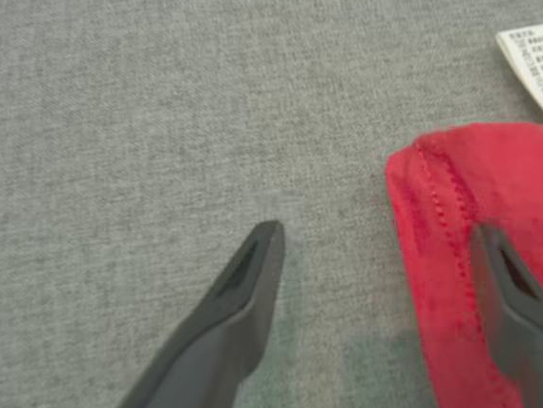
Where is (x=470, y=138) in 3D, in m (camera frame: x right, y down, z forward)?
(0.048, -0.016, 0.108)

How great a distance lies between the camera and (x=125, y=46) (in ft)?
0.485

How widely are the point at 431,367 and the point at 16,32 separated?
0.503 feet

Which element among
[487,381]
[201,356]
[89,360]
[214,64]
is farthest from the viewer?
[214,64]

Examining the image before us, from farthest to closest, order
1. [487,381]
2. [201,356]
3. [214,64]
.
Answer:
[214,64], [487,381], [201,356]

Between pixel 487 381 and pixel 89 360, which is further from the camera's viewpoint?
pixel 89 360

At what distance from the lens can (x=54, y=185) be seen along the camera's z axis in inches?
5.31

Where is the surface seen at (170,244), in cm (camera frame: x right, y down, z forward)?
(-2.5, 1.0, 12.4)

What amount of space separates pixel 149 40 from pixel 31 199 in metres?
0.055

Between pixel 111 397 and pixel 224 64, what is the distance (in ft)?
0.302

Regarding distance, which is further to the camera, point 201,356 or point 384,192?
point 384,192

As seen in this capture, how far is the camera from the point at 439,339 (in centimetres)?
10.2

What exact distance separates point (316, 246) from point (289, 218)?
0.033 ft

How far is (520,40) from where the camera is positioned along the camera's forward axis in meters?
0.124

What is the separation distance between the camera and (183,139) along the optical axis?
13.4 cm

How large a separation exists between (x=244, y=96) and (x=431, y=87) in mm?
53

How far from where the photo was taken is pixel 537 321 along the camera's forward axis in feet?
0.230

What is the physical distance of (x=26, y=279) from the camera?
127 millimetres

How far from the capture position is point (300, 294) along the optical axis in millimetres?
115

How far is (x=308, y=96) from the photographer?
0.436 ft

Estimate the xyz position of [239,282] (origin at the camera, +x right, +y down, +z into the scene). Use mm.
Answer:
(-6, 15, 92)

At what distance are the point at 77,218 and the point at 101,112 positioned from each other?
0.102 feet

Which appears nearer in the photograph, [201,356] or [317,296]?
[201,356]
